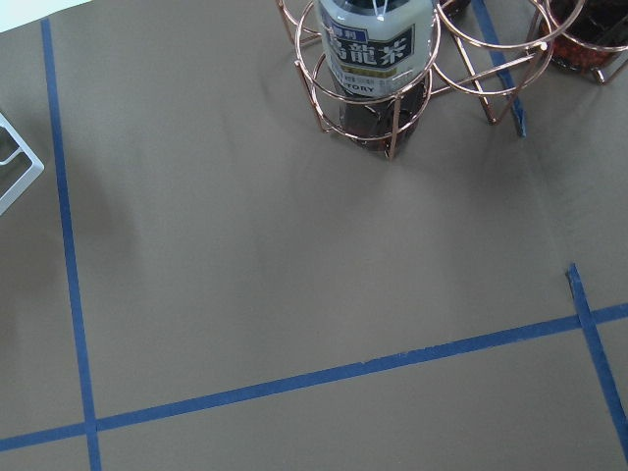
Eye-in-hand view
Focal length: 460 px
Input: What's the depth of the spot at (x=36, y=126) in this frame? A rough figure will do. Say it as you would aloud.
Output: Four hundred forty-one millimetres
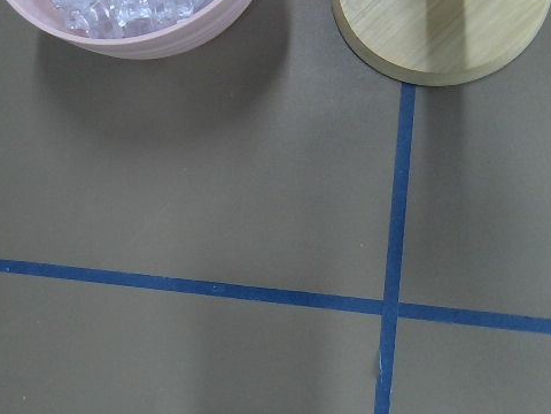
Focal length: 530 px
Input: What's the depth of the spot at (x=121, y=284) in this frame? A rough figure will do. Say it as you would aloud.
Output: Three hundred ninety-one millimetres
